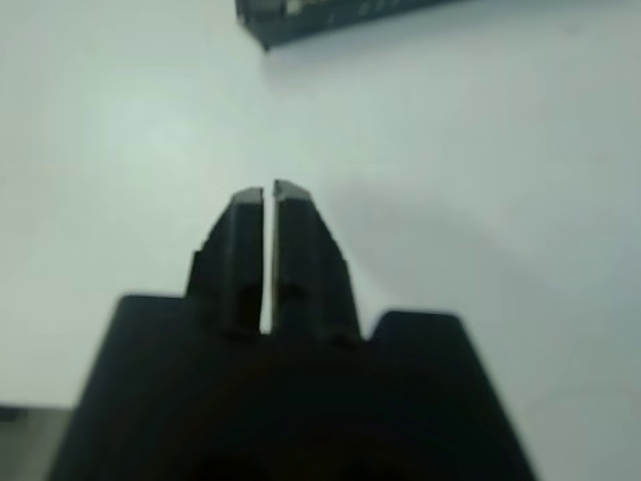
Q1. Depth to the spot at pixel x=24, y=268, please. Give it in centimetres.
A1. about 18.2 centimetres

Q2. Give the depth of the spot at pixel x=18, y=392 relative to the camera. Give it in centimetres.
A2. about 19.6 centimetres

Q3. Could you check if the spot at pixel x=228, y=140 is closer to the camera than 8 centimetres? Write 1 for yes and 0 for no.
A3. 0

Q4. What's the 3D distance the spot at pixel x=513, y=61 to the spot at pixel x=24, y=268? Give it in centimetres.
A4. about 22.7 centimetres

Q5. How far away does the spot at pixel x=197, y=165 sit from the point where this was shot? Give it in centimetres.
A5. about 15.9 centimetres

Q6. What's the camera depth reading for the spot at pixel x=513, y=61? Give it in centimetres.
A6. about 13.5 centimetres

